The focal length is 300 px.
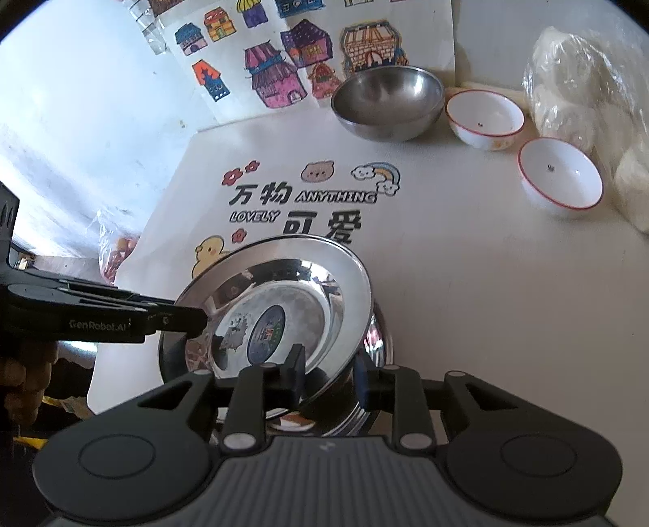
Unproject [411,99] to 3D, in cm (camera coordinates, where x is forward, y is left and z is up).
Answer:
(28.8, -9.3, 20.9)

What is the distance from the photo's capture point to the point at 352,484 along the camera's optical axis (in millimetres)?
45

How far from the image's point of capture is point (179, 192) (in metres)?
0.41

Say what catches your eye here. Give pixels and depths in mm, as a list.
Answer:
- steel bowl (389, 97): 297 mm
- shiny steel plate (283, 283): 197 mm

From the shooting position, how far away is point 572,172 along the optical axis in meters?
0.21

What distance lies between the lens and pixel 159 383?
277 millimetres

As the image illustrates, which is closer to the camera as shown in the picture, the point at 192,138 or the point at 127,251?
the point at 192,138

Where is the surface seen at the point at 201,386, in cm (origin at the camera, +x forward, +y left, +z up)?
(7.9, 3.7, -3.0)

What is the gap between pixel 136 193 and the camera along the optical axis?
730 mm

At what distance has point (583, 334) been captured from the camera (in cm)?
17.3

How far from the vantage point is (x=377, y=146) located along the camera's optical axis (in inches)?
12.47

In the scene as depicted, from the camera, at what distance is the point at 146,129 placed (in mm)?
476

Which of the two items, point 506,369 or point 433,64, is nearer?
point 506,369

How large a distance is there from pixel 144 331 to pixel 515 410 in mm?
170

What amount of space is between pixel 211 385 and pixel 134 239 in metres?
1.25

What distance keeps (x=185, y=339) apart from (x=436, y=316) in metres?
0.18

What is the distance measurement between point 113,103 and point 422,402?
684 millimetres
